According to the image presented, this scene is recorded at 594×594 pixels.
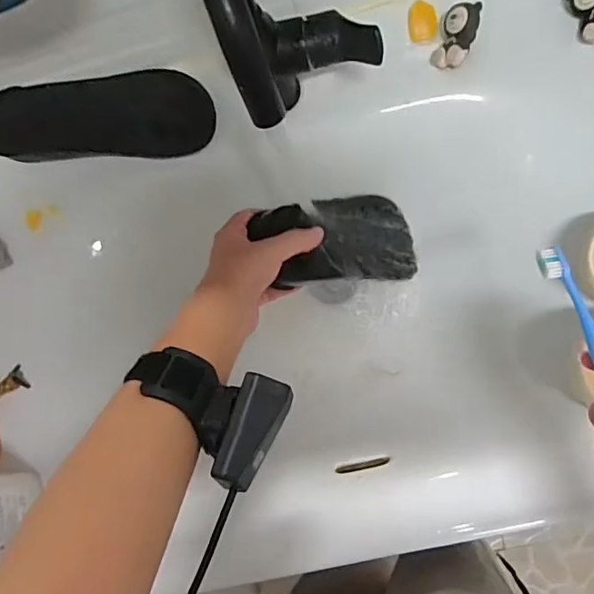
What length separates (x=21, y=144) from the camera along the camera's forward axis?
0.572 meters

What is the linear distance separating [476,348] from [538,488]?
0.524 ft

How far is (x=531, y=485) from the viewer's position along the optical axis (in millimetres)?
434

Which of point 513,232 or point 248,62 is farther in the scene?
point 513,232

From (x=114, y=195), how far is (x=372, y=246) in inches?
11.70

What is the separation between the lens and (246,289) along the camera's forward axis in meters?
0.373

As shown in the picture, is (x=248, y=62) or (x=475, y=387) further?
(x=475, y=387)

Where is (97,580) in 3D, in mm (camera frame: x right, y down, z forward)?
(-87, 126, 220)

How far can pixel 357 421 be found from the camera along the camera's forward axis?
55.8 centimetres

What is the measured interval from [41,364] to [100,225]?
0.163 meters

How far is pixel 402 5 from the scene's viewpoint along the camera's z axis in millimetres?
528

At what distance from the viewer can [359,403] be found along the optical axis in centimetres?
56.7

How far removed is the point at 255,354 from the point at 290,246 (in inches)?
8.74

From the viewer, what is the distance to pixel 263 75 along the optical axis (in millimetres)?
336

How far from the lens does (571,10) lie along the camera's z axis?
1.593 ft

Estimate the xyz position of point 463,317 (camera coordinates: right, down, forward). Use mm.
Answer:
(189, 25, 554)

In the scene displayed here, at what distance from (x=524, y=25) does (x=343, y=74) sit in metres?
0.181

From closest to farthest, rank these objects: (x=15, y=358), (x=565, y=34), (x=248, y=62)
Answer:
(x=248, y=62)
(x=565, y=34)
(x=15, y=358)

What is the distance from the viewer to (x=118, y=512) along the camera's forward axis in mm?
240

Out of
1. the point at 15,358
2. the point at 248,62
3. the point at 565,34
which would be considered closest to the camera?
the point at 248,62

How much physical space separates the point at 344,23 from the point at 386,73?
0.304 ft

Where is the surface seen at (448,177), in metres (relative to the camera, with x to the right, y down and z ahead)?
(0.167, -0.126, 0.551)

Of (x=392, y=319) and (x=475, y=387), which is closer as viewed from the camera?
(x=475, y=387)
